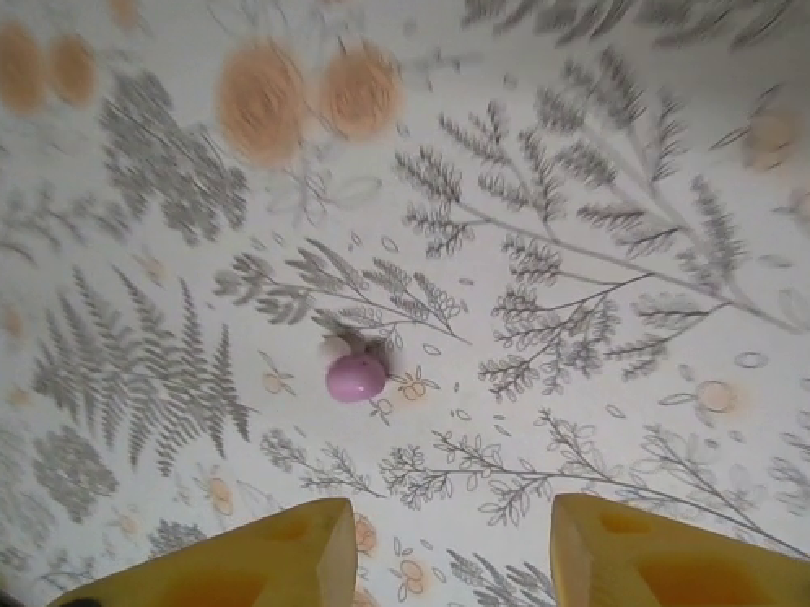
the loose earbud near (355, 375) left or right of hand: left
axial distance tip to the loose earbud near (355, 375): 4 in
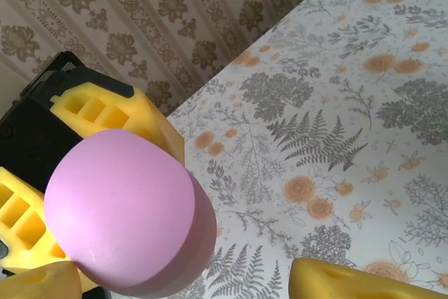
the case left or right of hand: left
